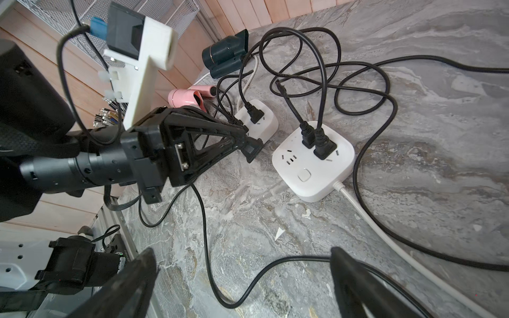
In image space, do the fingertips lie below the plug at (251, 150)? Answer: yes
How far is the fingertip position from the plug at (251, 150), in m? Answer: roughly 0.132 m
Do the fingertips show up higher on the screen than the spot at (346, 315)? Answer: yes
